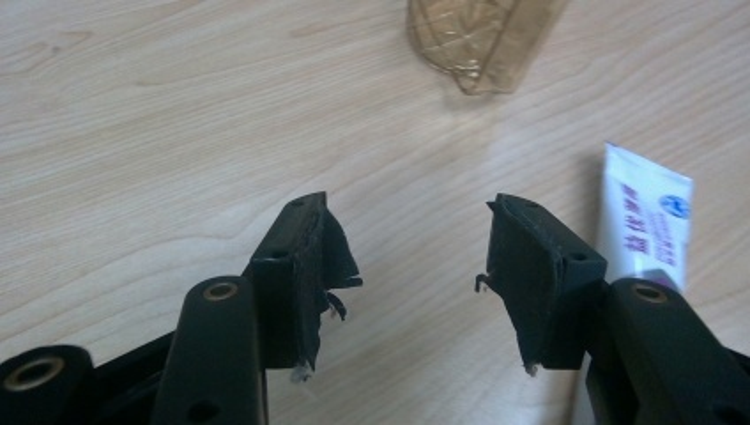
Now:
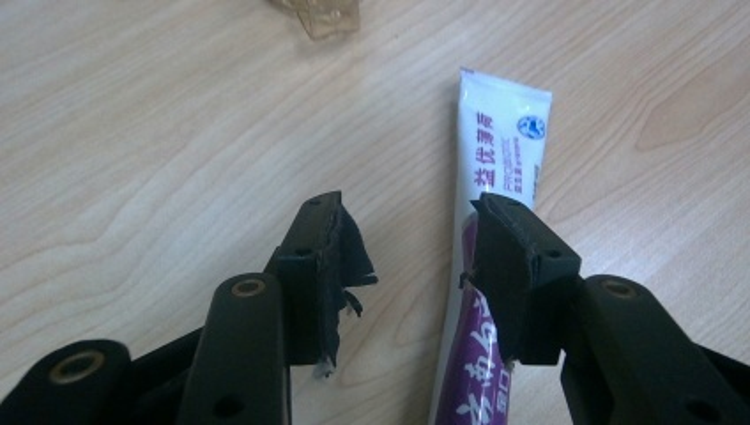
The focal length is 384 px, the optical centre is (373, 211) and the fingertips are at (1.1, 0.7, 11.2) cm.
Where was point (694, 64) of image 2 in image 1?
out of view
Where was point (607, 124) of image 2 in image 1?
[744, 218]
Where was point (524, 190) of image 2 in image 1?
[676, 264]
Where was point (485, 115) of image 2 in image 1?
[629, 188]
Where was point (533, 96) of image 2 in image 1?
[674, 178]
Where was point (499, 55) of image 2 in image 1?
[634, 138]
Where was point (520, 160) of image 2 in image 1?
[669, 234]
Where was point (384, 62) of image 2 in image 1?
[524, 126]
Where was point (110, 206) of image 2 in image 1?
[251, 209]
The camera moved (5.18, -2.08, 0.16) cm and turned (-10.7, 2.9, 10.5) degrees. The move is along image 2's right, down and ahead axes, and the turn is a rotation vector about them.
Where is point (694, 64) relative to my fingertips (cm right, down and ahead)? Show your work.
Same point in image 1: out of view, so can't triangulate
Depth ≈ 19.7 cm
Right of the camera ≈ 16.7 cm
Down from the camera ≈ -7.6 cm
Offset = (right, down, depth) − fingertips = (16.7, -7.6, 19.7) − (1.1, 0.7, 11.2) = (15.6, -8.3, 8.5) cm
Is that point where the fingertips would close? no
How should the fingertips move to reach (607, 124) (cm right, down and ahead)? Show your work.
Same point in image 1: (744, 218)
Lens distortion: small
Without the rotation = (744, 218) rotated by (10.7, -2.9, -10.5) degrees = (707, 82)
Disparity in x = 707 − 607 = 100 px
Pixels from centre = 707 − 373 = 334 px
Depth = (focal length × move right − pixels from centre × move ahead) ÷ disparity = (384 × 5.18 − 334 × 0.16) ÷ 100 = (1989.12 − 53.44) ÷ 100 = 1935.68 ÷ 100 = 19.4 cm
Right of the camera ≈ 12.0 cm
Down from the camera ≈ -4.4 cm
Offset = (right, down, depth) − fingertips = (12.0, -4.4, 19.4) − (1.1, 0.7, 11.2) = (10.9, -5.1, 8.2) cm
Is that point where the fingertips would close? no
